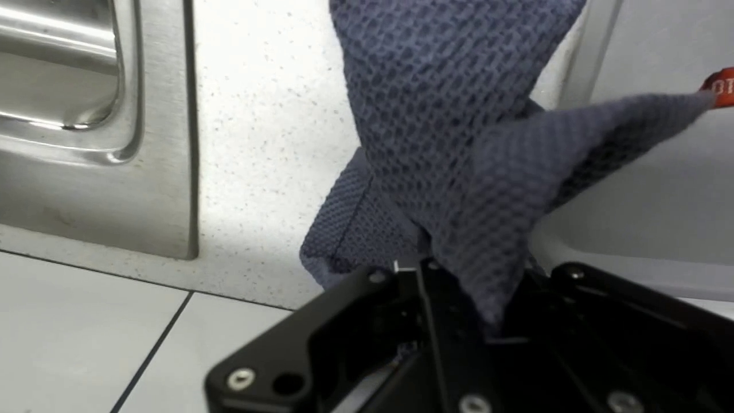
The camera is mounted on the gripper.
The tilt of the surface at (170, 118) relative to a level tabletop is 1°.
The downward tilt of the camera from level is 57°.
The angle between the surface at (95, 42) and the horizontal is 21°.
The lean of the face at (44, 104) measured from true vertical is 7°.
